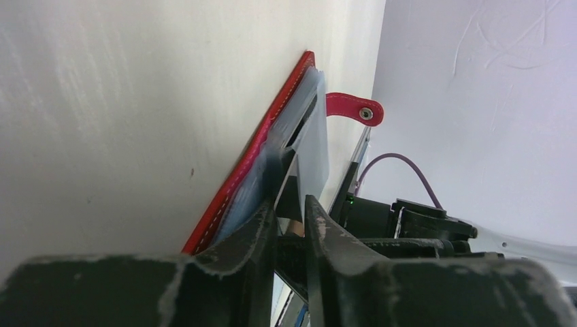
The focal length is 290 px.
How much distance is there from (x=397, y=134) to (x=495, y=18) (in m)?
0.261

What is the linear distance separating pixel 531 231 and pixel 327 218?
74.6 centimetres

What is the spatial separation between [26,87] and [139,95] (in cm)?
1.9

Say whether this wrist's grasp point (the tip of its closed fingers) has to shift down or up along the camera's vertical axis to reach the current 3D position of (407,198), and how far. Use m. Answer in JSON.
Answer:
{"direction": "down", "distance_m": 0.064}

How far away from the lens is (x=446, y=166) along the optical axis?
0.636m

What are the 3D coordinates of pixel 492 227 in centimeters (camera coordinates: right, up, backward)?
(45.7, -14.4, -66.7)

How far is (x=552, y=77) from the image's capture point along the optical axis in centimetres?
48.8

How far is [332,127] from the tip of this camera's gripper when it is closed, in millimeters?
125

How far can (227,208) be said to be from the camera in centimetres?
10.4

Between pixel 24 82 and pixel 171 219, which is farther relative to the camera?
pixel 171 219

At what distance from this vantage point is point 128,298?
30mm

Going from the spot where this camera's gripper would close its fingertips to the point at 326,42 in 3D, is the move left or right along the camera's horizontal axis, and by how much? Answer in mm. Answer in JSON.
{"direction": "right", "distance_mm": 23}

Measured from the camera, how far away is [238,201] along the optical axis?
11.1cm

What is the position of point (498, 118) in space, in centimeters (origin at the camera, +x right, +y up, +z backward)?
(38.6, 8.7, -54.9)

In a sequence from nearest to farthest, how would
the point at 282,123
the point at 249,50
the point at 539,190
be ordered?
the point at 249,50 → the point at 282,123 → the point at 539,190

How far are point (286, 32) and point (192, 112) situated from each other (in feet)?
0.222

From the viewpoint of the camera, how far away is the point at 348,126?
357 millimetres

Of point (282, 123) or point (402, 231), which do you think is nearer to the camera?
point (282, 123)

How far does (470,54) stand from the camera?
51.4 cm

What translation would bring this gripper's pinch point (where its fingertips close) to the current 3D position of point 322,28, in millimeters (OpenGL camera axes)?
(19, 99, -23)

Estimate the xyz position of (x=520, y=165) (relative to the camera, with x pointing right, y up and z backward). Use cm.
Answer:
(44.9, -0.2, -57.6)

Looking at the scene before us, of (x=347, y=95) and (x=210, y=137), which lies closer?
(x=210, y=137)

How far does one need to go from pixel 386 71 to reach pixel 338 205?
335 mm

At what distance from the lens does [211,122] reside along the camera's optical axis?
8.7 centimetres

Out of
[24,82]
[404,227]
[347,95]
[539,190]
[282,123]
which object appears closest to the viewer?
[24,82]

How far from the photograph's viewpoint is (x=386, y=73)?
1.912ft

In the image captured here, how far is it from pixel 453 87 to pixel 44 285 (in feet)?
2.085
